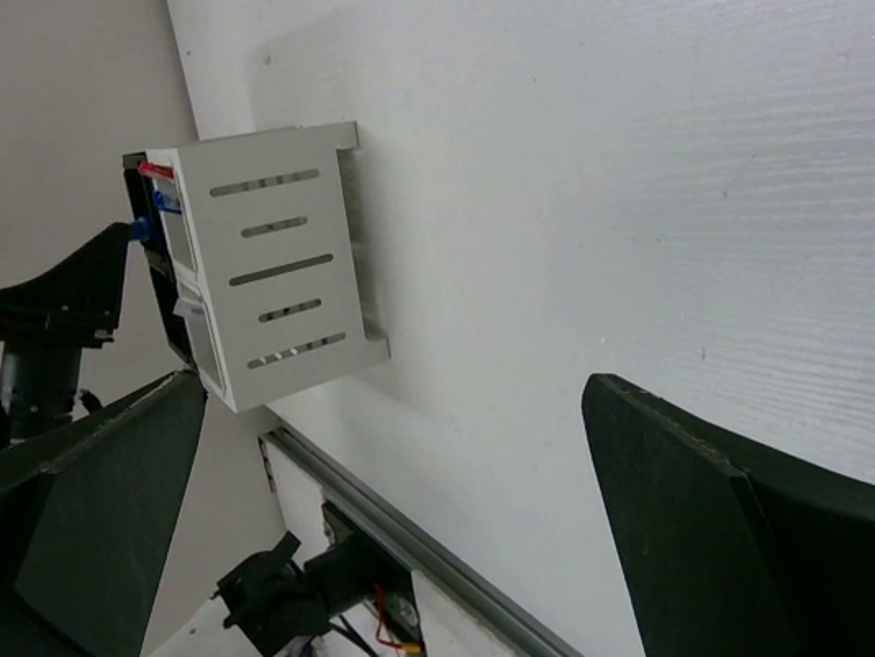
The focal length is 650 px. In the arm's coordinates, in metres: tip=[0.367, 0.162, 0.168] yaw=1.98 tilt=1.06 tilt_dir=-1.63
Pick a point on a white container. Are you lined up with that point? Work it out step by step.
White container: pixel (258, 241)
Where the gripper would land if lowered vertically: (788, 242)
Error right in the picture ≈ -0.298 m
Error up in the picture ≈ -0.078 m
Picture right, in the arm's axes = (cos(yaw), sin(yaw)) = (cos(1.98), sin(1.98)) = (-0.398, 0.917)
Picture up, in the arm's axes = (-sin(yaw), cos(yaw)) = (-0.917, -0.398)
Move = error right · picture right + error up · picture up = -0.298 · (-0.398, 0.917) + (-0.078) · (-0.917, -0.398) = (0.190, -0.242) m
Target = tip + move = (0.367, 0.162) + (0.190, -0.242) = (0.557, -0.080) m
Length of the move = √(0.190² + (-0.242)²) = 0.308 m
Lined up (within 0.02 m)? 0.308 ≥ 0.02, so no
